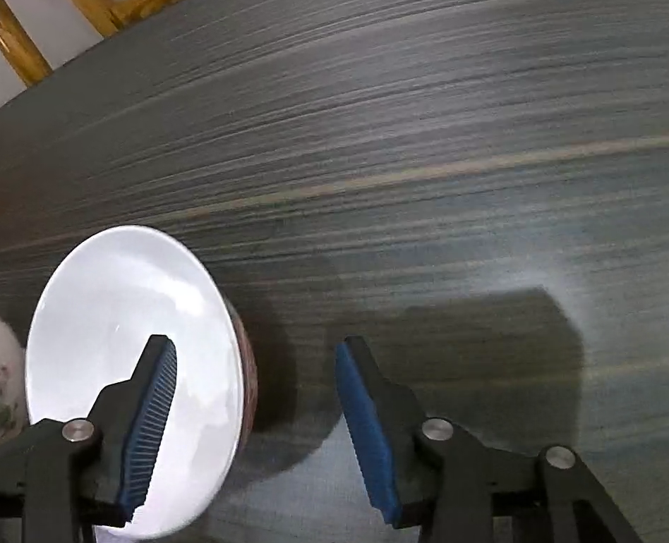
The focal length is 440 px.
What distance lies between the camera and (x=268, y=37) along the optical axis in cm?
19.7

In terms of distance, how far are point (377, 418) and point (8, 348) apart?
207 millimetres

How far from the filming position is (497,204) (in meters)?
0.150

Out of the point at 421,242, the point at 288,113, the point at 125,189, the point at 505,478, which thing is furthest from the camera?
the point at 125,189

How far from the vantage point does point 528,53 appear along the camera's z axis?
15.2cm

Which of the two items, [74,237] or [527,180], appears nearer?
[527,180]

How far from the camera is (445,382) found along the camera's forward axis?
147mm

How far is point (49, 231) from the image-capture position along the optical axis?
235mm

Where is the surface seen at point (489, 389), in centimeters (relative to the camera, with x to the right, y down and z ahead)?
(5.5, 4.1, 14.1)

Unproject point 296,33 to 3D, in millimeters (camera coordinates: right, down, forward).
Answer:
(-15, -117, 191)

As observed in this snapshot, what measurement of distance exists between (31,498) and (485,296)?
0.467 feet

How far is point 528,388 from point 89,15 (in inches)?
18.68

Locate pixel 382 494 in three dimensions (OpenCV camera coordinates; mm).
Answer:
(11, 43, 76)

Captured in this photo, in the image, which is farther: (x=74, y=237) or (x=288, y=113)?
(x=74, y=237)

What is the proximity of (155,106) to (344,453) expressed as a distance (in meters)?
0.204

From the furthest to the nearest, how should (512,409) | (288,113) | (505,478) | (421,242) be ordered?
(288,113) > (421,242) > (512,409) > (505,478)

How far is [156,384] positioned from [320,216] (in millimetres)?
100

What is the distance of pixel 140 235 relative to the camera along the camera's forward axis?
0.459 feet

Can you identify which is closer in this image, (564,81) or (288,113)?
(564,81)

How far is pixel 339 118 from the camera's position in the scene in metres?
0.177

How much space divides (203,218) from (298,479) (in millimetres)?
123

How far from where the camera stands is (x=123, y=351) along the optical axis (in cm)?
16.8

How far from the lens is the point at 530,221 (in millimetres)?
145
